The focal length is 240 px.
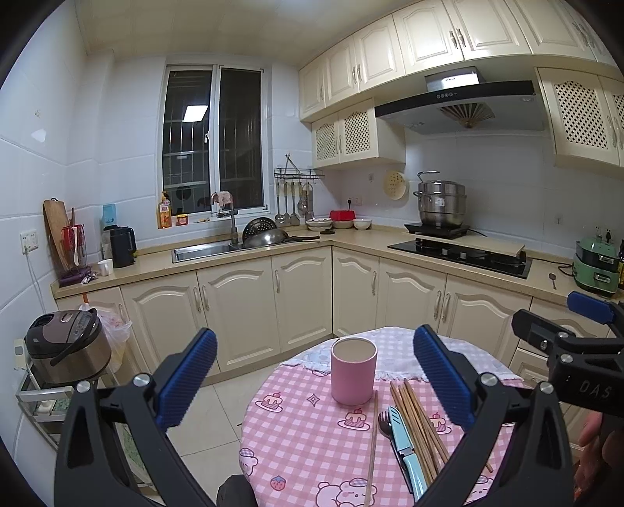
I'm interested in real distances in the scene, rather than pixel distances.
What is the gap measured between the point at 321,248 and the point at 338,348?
3.756ft

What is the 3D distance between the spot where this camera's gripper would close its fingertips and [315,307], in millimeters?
1509

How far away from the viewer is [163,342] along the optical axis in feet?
3.478

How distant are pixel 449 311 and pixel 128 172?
6.764ft

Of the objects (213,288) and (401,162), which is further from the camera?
(401,162)

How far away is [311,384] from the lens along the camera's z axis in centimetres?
44.6

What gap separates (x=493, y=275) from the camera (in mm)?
744

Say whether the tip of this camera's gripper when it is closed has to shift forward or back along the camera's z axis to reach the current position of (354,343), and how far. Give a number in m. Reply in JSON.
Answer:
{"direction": "forward", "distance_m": 0.294}

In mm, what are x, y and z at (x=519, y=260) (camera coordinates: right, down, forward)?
(986, -4, 844)

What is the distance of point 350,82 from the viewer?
1.286m

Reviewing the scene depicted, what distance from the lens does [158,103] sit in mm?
1178

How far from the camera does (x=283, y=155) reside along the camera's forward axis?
186.0 centimetres

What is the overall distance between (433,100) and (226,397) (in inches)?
75.75

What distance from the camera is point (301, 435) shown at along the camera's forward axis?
0.319 m

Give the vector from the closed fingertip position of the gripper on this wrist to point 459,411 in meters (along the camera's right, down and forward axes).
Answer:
(0.051, 0.018, -0.070)

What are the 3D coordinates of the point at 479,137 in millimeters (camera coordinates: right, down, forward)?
(1015, -760, 1068)

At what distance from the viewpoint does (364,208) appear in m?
2.035

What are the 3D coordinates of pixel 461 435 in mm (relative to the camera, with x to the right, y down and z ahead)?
(245, 291, 262)

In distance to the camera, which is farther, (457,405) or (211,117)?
(211,117)

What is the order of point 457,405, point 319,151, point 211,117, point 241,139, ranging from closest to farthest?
1. point 457,405
2. point 211,117
3. point 241,139
4. point 319,151

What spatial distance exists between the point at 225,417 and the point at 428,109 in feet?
6.339

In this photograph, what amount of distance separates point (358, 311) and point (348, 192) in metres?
1.188

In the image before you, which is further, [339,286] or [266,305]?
[339,286]

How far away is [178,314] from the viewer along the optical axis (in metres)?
1.092

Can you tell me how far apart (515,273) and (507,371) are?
586 millimetres

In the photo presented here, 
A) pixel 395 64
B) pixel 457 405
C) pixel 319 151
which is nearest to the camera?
pixel 457 405

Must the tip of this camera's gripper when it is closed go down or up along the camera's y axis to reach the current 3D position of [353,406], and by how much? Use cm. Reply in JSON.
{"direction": "down", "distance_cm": 23.2}
